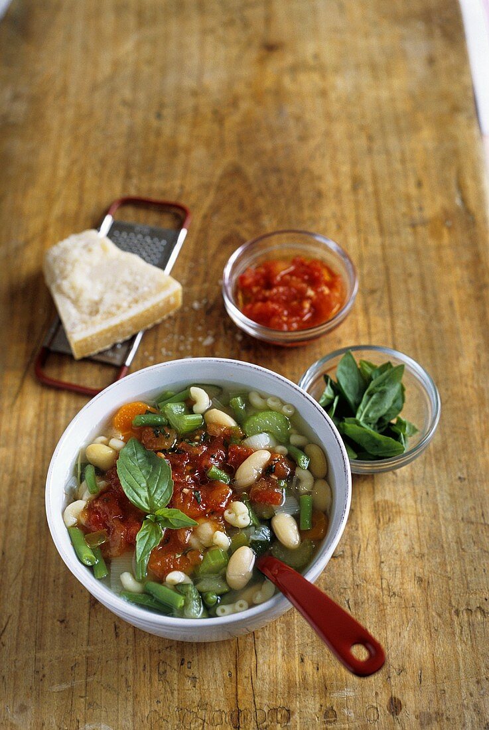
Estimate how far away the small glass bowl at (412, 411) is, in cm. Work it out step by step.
Endpoints: (342, 347), (411, 462)
Actual size ≈ 7.8 cm
Size in the image = √((411 - 342)² + (462 - 347)²) = 134 px
Focal length ≈ 1010 px
Distance = focal length · actual size / size in the image = 1010 · 7.8 / 134 = 58.8 cm
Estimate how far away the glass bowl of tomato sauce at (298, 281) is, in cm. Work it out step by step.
Endpoints: (221, 288), (358, 288)
Actual size ≈ 8.7 cm
Size in the image = 358 - 221 = 137 px
Distance = focal length · actual size / size in the image = 1010 · 8.7 / 137 = 64.1 cm
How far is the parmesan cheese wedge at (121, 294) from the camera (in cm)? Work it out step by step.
Endpoints: (66, 338), (180, 284)
Actual size ≈ 8.0 cm
Size in the image = √((180 - 66)² + (338 - 284)²) = 126 px
Distance = focal length · actual size / size in the image = 1010 · 8.0 / 126 = 64.1 cm
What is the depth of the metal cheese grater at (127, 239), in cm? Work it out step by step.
Endpoints: (156, 199), (69, 392)
Actual size ≈ 14.4 cm
Size in the image = √((156 - 69)² + (392 - 199)²) = 212 px
Distance = focal length · actual size / size in the image = 1010 · 14.4 / 212 = 68.6 cm
